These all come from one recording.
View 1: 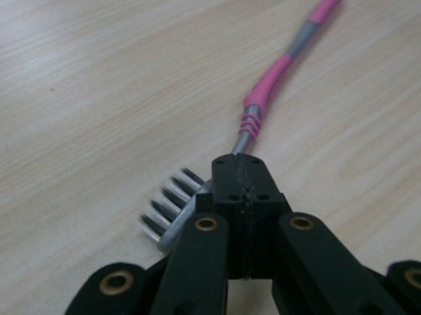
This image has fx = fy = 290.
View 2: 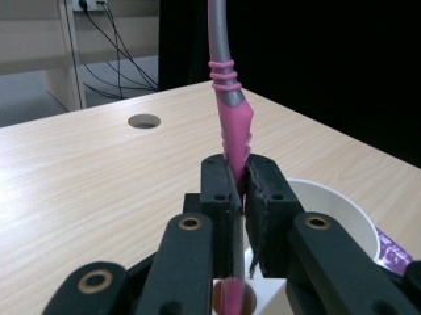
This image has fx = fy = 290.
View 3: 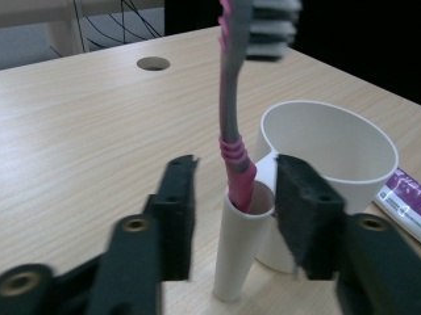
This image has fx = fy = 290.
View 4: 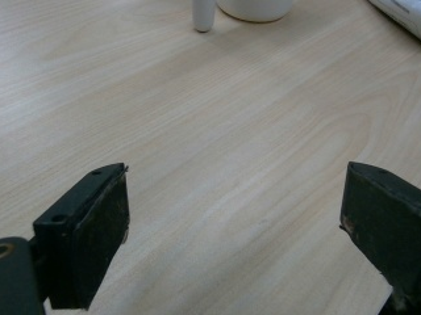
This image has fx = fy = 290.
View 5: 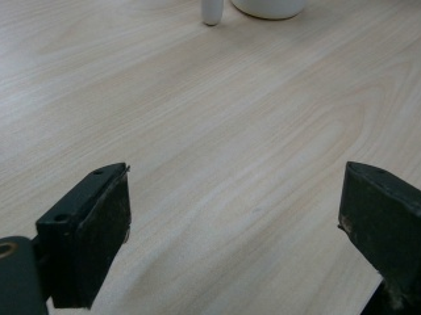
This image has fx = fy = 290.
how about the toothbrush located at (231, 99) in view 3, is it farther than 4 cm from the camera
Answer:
yes
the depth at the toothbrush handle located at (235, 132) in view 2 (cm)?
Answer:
9.6
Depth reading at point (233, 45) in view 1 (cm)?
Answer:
15.7
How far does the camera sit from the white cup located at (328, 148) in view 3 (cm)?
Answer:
19.8
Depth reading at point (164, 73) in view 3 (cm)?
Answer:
40.8
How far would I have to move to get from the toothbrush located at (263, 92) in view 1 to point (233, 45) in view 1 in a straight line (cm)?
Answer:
3.9
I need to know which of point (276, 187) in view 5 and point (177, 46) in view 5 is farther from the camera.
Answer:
point (177, 46) in view 5
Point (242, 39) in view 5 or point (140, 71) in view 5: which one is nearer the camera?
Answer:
point (140, 71) in view 5
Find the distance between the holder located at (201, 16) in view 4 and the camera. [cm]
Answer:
22.3
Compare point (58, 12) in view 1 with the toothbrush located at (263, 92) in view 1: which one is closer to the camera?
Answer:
toothbrush located at (263, 92) in view 1
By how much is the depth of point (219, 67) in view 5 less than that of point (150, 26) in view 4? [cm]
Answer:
3.1
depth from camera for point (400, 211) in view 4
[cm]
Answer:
7.1
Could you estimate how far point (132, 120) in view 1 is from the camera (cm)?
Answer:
13.2
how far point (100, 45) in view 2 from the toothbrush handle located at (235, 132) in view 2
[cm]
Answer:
166.1
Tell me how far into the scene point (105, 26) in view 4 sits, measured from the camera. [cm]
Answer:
23.1
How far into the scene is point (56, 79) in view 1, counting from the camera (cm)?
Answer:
14.4
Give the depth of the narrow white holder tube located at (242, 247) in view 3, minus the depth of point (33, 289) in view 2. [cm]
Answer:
-7.8
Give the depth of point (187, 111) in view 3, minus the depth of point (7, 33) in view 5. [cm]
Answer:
12.8
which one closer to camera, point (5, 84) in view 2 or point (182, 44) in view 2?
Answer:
point (182, 44) in view 2
